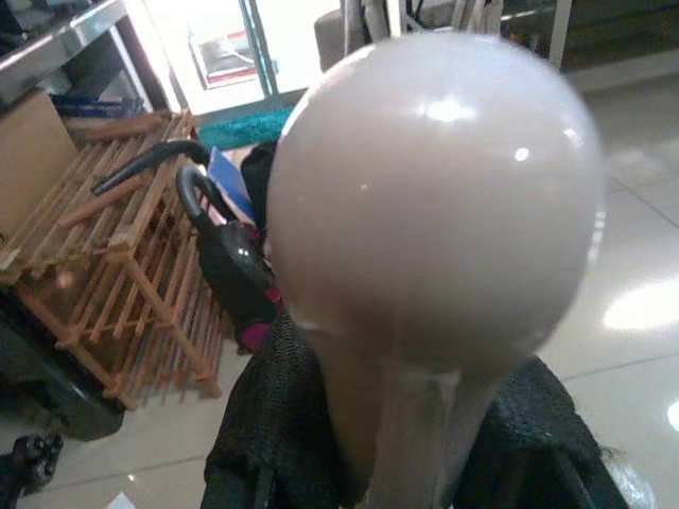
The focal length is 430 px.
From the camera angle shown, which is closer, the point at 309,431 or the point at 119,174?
the point at 309,431

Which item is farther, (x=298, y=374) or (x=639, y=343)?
(x=639, y=343)

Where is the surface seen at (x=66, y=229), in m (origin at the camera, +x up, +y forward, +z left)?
(0.042, 0.697, 0.454)

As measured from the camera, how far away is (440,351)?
0.189 feet

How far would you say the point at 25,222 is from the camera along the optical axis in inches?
29.29

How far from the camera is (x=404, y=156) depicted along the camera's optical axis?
0.05m

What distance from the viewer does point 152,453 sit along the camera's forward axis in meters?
0.84

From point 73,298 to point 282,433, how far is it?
91.7 centimetres

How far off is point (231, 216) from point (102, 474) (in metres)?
0.56

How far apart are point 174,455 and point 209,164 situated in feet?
1.96

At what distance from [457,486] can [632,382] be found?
0.92 metres

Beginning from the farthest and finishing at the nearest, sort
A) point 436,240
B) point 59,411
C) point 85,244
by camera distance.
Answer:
point 59,411 → point 85,244 → point 436,240

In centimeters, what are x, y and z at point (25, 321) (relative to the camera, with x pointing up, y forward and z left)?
(-10.8, 69.3, 51.7)

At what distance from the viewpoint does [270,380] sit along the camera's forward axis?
60 mm

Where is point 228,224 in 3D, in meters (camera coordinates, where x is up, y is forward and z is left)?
(0.064, 0.901, 0.243)

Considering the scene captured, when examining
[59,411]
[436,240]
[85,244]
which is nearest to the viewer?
[436,240]

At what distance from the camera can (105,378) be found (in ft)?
2.73

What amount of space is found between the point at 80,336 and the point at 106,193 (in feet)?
0.85

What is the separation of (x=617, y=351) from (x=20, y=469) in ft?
3.80

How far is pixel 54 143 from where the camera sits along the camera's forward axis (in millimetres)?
909

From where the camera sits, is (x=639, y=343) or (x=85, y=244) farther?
(x=639, y=343)

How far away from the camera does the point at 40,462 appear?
81.4 centimetres

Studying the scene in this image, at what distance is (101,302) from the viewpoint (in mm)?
828
